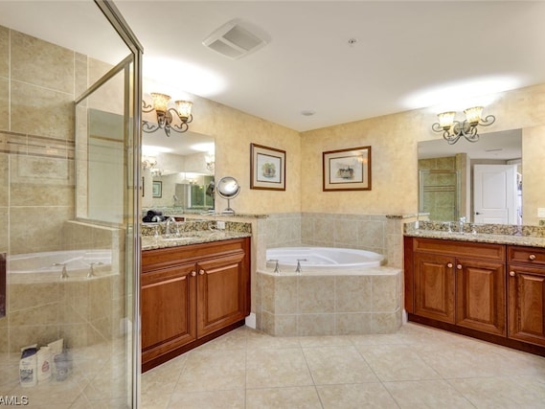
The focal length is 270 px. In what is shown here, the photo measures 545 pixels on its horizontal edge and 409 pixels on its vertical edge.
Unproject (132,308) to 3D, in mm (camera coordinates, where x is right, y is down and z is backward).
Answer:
(-781, 583, -1479)

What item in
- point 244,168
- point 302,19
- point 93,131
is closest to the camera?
point 302,19

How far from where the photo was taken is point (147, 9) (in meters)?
1.48

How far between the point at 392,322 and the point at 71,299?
2520 millimetres

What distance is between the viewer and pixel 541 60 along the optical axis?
6.60 feet

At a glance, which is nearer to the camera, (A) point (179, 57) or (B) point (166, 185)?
(A) point (179, 57)

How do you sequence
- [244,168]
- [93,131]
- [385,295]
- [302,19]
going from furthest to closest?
[244,168], [385,295], [93,131], [302,19]

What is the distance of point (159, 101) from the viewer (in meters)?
2.29

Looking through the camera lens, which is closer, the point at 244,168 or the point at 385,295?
the point at 385,295

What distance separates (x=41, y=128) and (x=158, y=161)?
0.88 m

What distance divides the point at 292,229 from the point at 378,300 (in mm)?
1662

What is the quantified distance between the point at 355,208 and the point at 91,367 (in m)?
3.08

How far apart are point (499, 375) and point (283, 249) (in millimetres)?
2214

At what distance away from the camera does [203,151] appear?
2779 millimetres

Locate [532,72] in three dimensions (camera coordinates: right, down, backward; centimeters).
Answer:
(213, -108, -219)

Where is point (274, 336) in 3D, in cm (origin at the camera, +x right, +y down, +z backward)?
(2, 116, -233)

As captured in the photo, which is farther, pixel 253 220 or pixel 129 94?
pixel 253 220

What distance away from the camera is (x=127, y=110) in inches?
64.2

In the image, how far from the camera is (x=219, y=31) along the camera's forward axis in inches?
65.3

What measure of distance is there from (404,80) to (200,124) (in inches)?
77.5

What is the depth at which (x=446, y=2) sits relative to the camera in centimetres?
145

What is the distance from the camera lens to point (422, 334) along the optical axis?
7.78 ft

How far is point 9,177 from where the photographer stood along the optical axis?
1.51 meters
